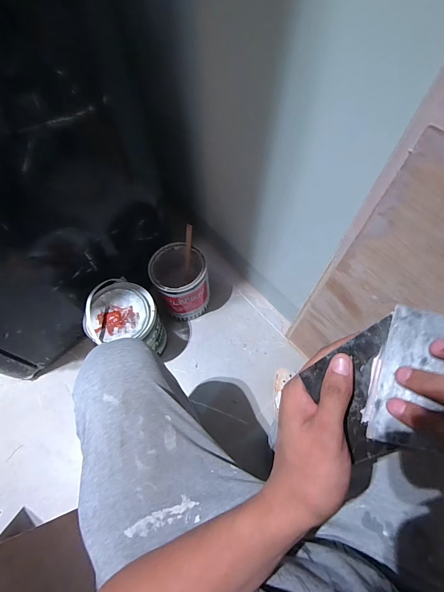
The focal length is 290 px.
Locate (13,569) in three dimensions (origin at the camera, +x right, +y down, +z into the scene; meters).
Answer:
(-0.274, 0.360, 0.383)

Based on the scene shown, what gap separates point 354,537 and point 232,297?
0.721 meters

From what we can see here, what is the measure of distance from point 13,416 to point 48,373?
0.458 feet

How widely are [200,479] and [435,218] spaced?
0.449 meters

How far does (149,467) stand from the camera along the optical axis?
371mm

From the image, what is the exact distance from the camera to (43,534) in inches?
18.20

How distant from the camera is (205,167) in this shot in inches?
34.94

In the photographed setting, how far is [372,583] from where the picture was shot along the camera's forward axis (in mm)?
299

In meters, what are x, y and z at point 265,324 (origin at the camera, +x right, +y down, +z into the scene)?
(0.141, 0.092, 0.949)

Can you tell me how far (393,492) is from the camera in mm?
376

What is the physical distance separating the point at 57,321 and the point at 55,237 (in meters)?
0.235

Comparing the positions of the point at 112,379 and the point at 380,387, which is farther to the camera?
the point at 112,379

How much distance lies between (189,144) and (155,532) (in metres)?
0.881

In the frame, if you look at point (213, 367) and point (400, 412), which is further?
point (213, 367)

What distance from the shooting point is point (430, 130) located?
299mm

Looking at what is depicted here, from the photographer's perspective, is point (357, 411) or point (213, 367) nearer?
point (357, 411)

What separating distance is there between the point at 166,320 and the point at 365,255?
25.63 inches

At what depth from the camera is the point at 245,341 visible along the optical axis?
930 millimetres

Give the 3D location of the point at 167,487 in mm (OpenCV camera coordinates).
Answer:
(-69, 245, 372)

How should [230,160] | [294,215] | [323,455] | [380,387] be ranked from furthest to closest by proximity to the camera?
[230,160], [294,215], [380,387], [323,455]

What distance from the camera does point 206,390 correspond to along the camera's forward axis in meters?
0.857

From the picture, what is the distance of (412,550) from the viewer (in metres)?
0.354

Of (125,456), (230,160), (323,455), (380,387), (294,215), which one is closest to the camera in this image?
(323,455)
